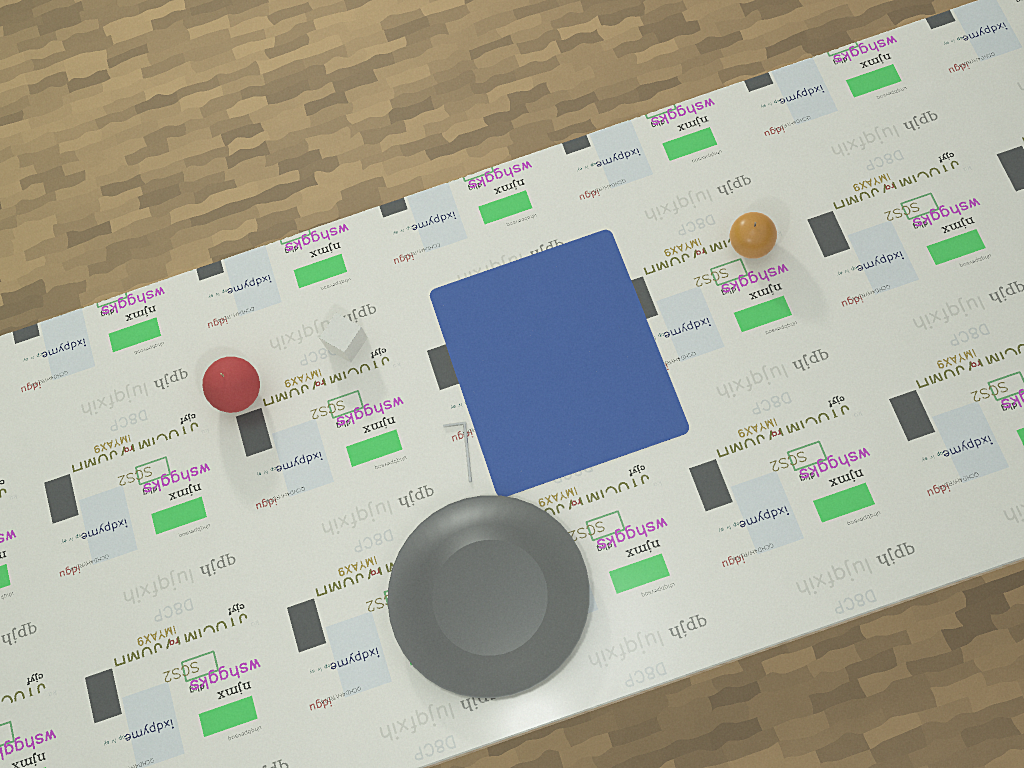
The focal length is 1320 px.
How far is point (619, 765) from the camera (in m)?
2.509
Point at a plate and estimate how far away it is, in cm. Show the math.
Position in the image: (488, 596)
Opposite edges: (488, 495), (488, 697)
Size in pixels = 697 - 495 = 202 px
Real size ≈ 26.4 cm
Depth = focal length * real size / size in pixels = 1320 * 26.4 / 202 = 172.5 cm
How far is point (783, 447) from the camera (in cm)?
177.6
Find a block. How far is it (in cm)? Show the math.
Position in the image: (343, 337)
Opposite edges: (327, 326), (360, 348)
Size in pixels = sqrt((360 - 327)^2 + (348 - 326)^2) = 40 px
Real size ≈ 5.4 cm
Depth = focal length * real size / size in pixels = 1320 * 5.4 / 40 = 178.2 cm
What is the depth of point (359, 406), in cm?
185.6
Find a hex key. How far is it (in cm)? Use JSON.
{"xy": [466, 445], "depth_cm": 181.8}
